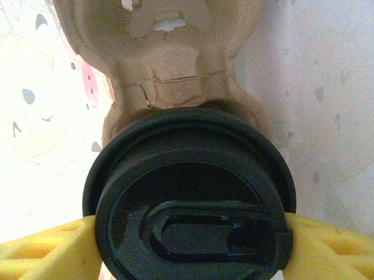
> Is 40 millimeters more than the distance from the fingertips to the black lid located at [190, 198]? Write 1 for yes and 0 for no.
1
